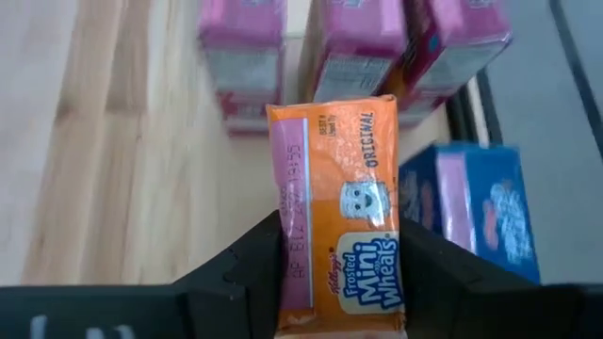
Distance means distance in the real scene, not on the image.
<question>Can you estimate how far the spot at (402, 233) is from the spot at (503, 251)?</question>
<answer>~7 centimeters</answer>
<question>How far back from the lens is the spot at (53, 54)?</question>
<answer>~30 centimeters</answer>
<question>What's the depth to the spot at (402, 233)?</question>
<answer>~9 centimeters</answer>
<question>Looking at this photo, what's the depth of the spot at (111, 139)?</question>
<answer>~29 centimeters</answer>
<question>What distance separates the spot at (172, 217) from the camera?</question>
<answer>~27 centimeters</answer>
<question>Does the spot at (503, 251) fall at a range of less than 10 centimeters from the camera?</question>
<answer>no</answer>
<question>For this image, determine the depth of the spot at (215, 185).</question>
<answer>~28 centimeters</answer>
<question>What is the depth value of the spot at (501, 201)?</question>
<answer>~14 centimeters</answer>
